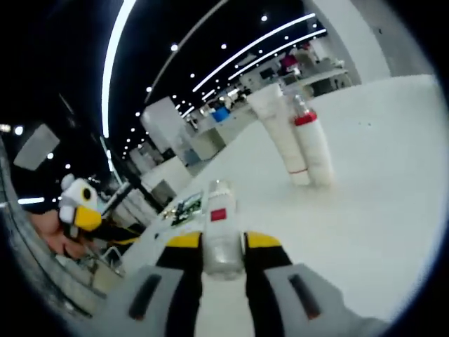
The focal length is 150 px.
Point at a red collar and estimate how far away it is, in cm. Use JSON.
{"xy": [306, 119], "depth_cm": 17.0}
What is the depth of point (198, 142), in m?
3.777
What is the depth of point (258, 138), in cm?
63.5
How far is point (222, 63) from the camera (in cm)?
436.3
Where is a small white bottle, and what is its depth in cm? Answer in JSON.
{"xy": [218, 223], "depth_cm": 11.1}
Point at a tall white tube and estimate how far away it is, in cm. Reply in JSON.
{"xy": [279, 137], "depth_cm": 21.5}
